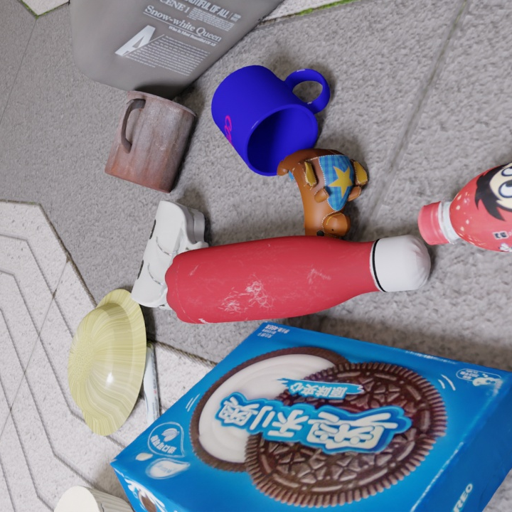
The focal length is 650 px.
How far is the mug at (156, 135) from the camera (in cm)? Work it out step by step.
Edges: (165, 98), (138, 184)
Real size across the line of sight ≈ 11.0 cm
Apparent size = √((165 − 138)² + (184 − 98)²) = 90 px
Distance from the camera = focal length × real size / apparent size = 650 × 11.0 / 90 = 79.4 cm
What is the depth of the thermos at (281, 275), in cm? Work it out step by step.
Edges: (165, 293), (431, 261)
Real size across the line of sight ≈ 23.6 cm
Apparent size = √((431 − 165)² + (293 − 261)²) = 268 px
Distance from the camera = focal length × real size / apparent size = 650 × 23.6 / 268 = 57.2 cm
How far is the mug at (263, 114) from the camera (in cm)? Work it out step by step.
Edges: (211, 103), (328, 103)
Real size across the line of sight ≈ 11.8 cm
Apparent size = 328 − 211 = 117 px
Distance from the camera = focal length × real size / apparent size = 650 × 11.8 / 117 = 65.6 cm
